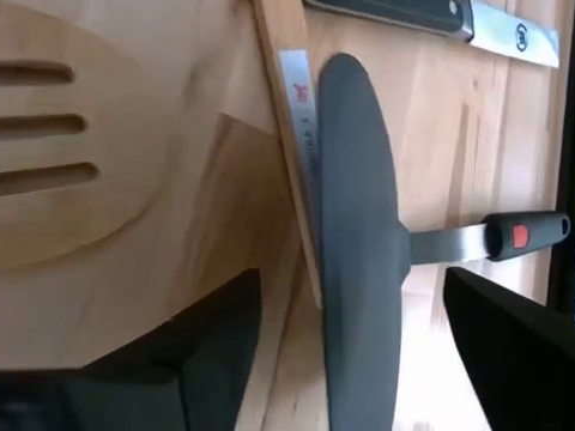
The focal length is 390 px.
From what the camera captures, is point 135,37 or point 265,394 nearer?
point 135,37

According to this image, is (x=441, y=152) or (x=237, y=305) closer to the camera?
(x=237, y=305)

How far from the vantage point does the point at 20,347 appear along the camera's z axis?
0.10 metres

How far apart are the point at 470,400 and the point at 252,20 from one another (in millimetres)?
227

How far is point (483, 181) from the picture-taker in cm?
23.0

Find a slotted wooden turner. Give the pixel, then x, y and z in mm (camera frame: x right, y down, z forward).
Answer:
(41,156), at (-60, -15, 100)

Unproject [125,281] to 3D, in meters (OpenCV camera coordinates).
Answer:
(-0.047, 0.019, 0.116)

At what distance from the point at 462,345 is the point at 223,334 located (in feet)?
0.19

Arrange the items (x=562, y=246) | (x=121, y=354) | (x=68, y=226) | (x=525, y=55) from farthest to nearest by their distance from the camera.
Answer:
(x=562, y=246) > (x=525, y=55) > (x=68, y=226) > (x=121, y=354)

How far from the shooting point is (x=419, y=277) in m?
0.19

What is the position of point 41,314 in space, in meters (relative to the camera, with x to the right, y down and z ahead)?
(-0.063, 0.026, 0.105)

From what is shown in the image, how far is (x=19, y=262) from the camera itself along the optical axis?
10.0 cm

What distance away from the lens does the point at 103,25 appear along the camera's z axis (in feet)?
0.38

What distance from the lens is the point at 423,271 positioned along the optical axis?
0.20 metres

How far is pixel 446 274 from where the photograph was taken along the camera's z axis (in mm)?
103

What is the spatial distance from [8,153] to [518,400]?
123 mm

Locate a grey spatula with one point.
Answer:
(352, 240)

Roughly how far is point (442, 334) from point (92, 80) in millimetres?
193

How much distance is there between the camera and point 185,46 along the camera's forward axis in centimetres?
12.7
